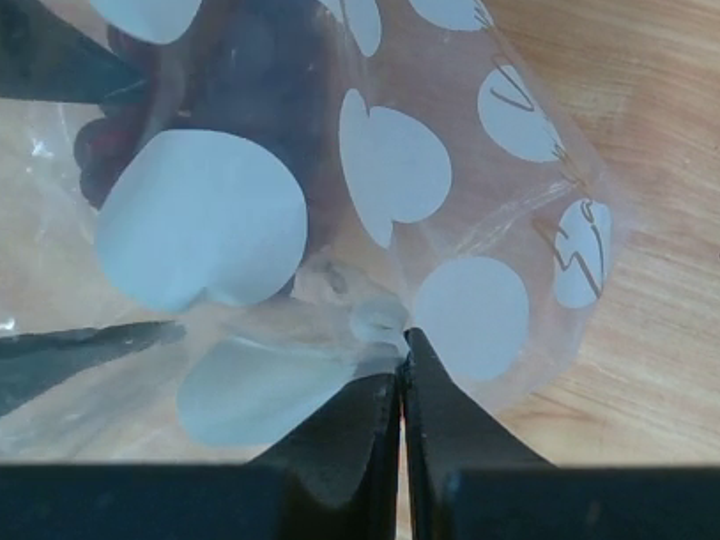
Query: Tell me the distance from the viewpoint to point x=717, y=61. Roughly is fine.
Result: approximately 0.22 m
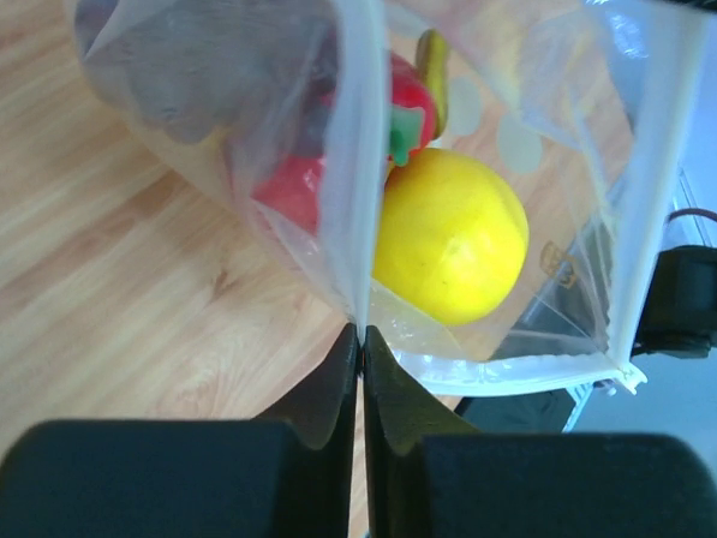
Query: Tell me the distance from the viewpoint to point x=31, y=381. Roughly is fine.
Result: approximately 0.23 m
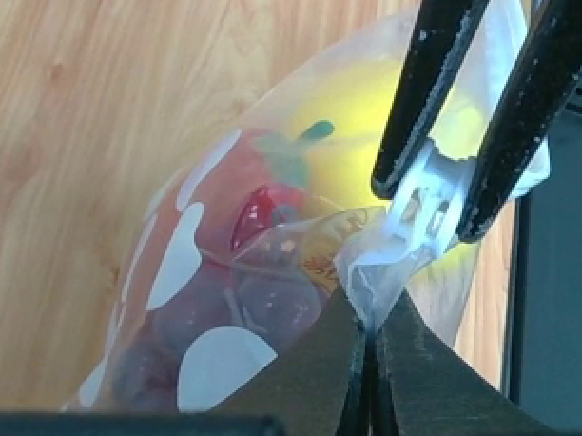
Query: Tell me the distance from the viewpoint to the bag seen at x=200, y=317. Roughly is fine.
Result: approximately 0.17 m
